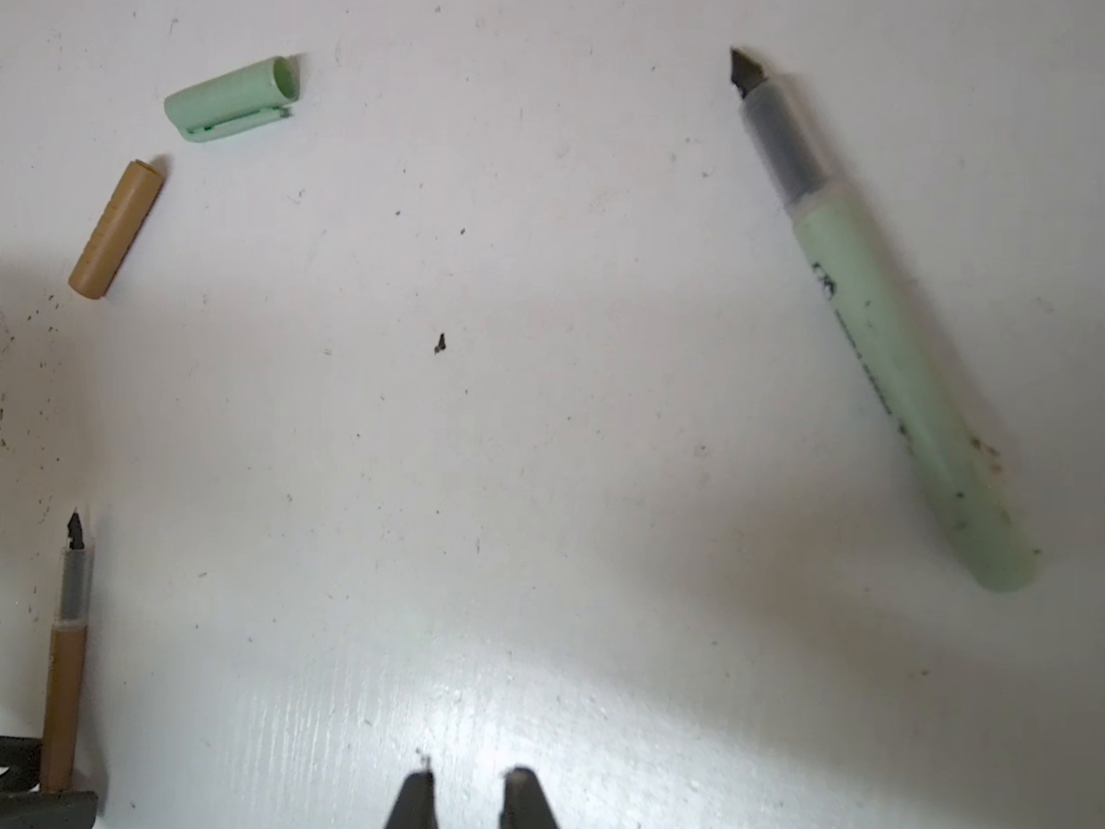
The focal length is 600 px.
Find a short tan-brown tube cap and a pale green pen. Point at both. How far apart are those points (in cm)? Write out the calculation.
Short tan-brown tube cap: at (140, 183), depth ≈ 23.5 cm
Pale green pen: at (830, 220), depth ≈ 12.8 cm
Difference in the image plane ≈ 21.3 cm
Depth difference = 23.5 − 12.8 = 10.7 cm
Distance = √(difference in the image plane² + depth difference²) = √(21.3² + 10.7²) = 23.8 cm
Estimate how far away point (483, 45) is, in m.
0.178
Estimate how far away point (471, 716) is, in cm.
16.9
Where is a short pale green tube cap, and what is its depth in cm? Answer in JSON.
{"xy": [235, 102], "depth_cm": 21.2}
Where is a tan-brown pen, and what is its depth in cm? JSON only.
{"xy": [69, 636], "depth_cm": 24.4}
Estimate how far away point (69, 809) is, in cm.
22.4
